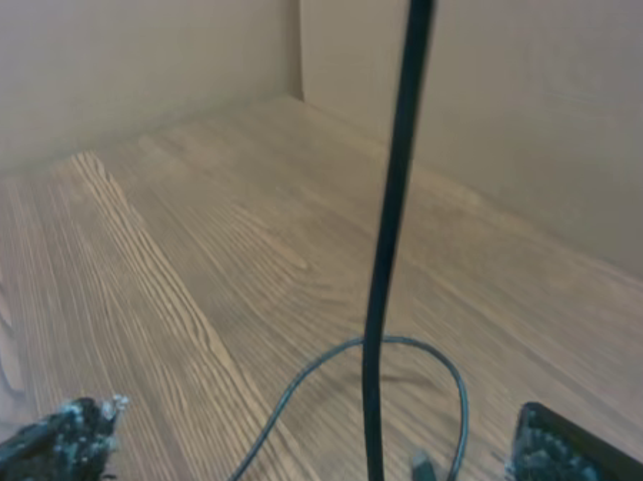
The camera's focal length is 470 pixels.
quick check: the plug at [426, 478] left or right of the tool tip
right
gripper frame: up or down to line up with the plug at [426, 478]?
down
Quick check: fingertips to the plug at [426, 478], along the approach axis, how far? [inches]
6
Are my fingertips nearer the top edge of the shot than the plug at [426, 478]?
yes
